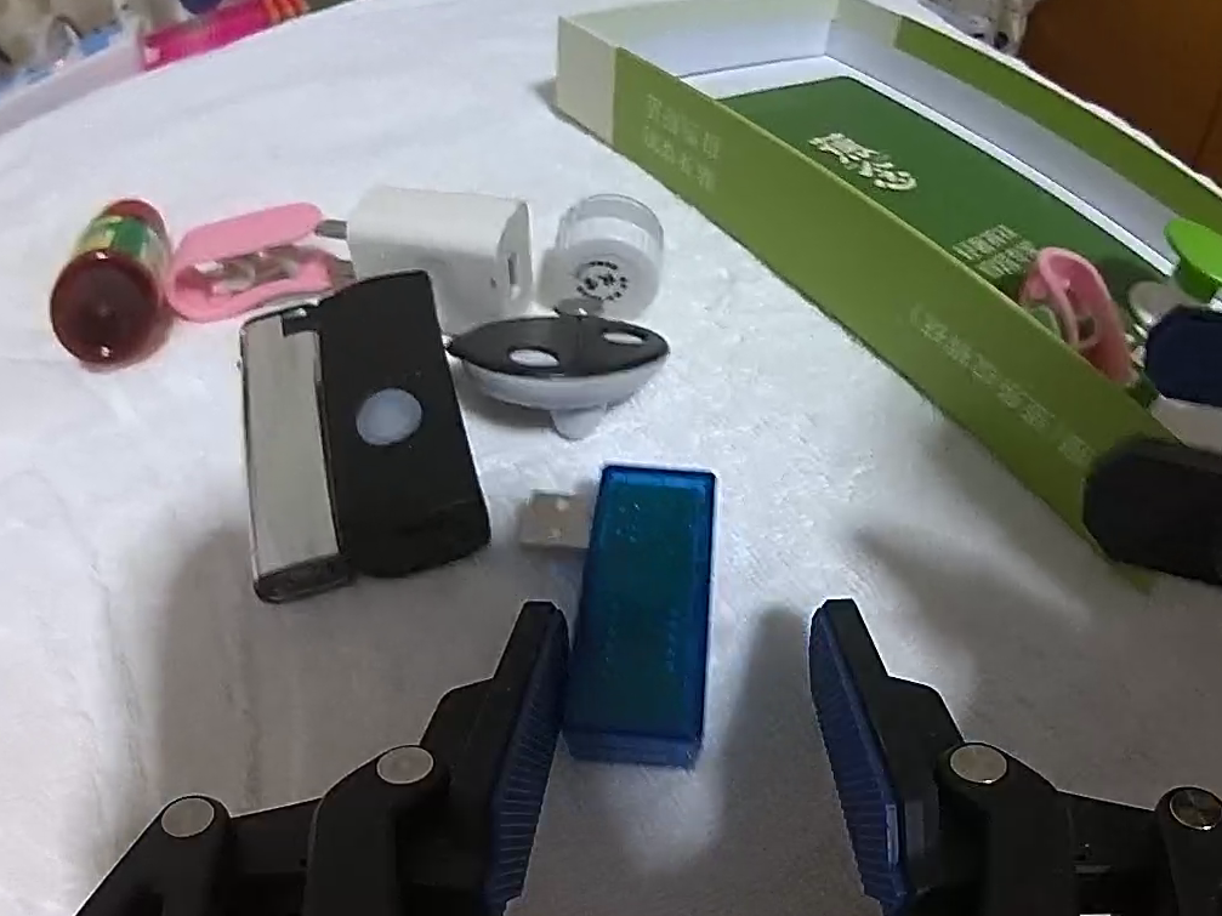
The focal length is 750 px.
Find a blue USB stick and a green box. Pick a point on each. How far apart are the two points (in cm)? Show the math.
Blue USB stick: at (635, 692), depth ≈ 10.7 cm
Green box: at (857, 143), depth ≈ 24.9 cm
Difference across the image ≈ 15.7 cm
Depth difference = 24.9 − 10.7 = 14.2 cm
Total distance = √(difference across the image² + depth difference²) = √(15.7² + 14.2²) = 21.2 cm
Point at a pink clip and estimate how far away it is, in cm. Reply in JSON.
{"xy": [1059, 280], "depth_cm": 18.0}
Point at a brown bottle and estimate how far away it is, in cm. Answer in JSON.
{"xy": [109, 308], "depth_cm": 14.2}
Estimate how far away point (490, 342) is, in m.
0.144
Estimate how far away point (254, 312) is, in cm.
17.4
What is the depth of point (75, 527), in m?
0.127
